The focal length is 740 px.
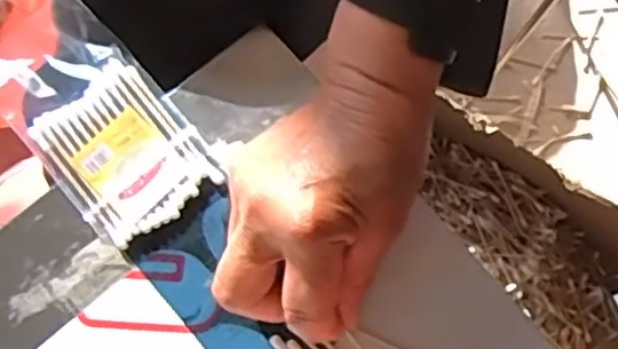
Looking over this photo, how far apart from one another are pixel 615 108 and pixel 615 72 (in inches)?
1.62

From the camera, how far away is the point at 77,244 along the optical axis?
36.0 centimetres

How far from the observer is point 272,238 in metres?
0.30

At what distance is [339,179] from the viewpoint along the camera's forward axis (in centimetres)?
29.2

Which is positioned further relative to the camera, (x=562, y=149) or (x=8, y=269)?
(x=562, y=149)

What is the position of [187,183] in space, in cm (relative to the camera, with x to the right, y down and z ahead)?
(-5.9, 0.4, 36.1)

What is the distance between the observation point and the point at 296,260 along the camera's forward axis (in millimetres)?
292

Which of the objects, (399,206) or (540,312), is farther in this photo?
(540,312)

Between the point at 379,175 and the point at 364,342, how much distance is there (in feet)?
0.31

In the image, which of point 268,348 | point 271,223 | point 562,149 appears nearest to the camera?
point 271,223

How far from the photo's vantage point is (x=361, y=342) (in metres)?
0.35

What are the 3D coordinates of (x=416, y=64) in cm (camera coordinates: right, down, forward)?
(4.4, -4.6, 30.6)

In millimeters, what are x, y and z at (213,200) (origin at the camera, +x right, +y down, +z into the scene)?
(-46, 13, 363)

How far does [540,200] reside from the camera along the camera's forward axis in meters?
0.73

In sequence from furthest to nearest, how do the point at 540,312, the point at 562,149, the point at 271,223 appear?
the point at 562,149 → the point at 540,312 → the point at 271,223

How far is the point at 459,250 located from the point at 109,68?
195mm

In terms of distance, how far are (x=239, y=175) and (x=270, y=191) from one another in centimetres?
2.5

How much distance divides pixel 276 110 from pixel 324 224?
0.10 m

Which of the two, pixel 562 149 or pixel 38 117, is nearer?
pixel 38 117

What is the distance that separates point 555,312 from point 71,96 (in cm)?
55.0

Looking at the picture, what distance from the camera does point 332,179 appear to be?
29.2 cm

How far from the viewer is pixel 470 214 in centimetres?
71.7

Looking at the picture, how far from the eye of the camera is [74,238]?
1.184 feet
